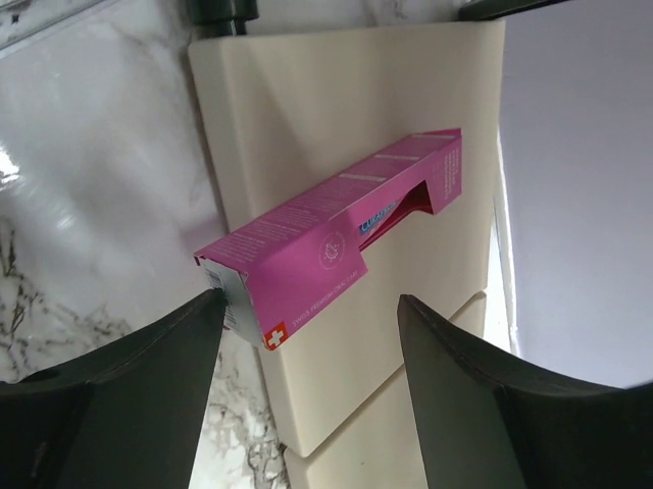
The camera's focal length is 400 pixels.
Pixel (303, 137) closer than 30 cm to the lens? (Y/N) Answer: Y.
how far past pixel (434, 440) is pixel (410, 422), depth-wise
In centimeters, please. No need to be exact. Just the number. Answer: 24
Work out how far pixel (38, 359) is from pixel (447, 245). In centimeters, please. No need to be exact. Just the number. Answer: 26
what is distance of pixel (447, 245) to the camera
In centimeters, please. No need to be exact. Just the number. Answer: 31
So how far away from us is pixel (388, 123) in this picture in centimeters? No need to be exact. Just the number. Answer: 22
what is distance of pixel (533, 125) to the camera
In centimeters, please. No need to be exact. Just the number. Answer: 40
distance pixel (388, 123) and pixel (434, 440)
In centimeters, please. No need to be exact. Just the number. Answer: 17
Let me know the depth of pixel (38, 359). In centimeters, please. No need to be exact. Just the number. Answer: 15
